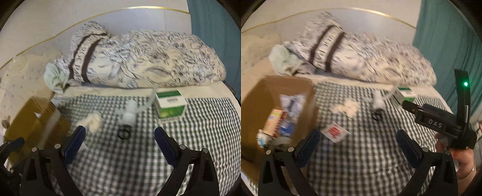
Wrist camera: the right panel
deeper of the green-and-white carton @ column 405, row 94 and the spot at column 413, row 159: the green-and-white carton @ column 405, row 94
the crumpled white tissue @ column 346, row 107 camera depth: 31.4cm
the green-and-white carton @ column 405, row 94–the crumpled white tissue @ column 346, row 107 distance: 24.6cm
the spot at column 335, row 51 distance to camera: 39.0cm
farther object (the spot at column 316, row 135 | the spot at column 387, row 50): the spot at column 387, row 50
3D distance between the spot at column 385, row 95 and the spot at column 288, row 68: 56.2cm
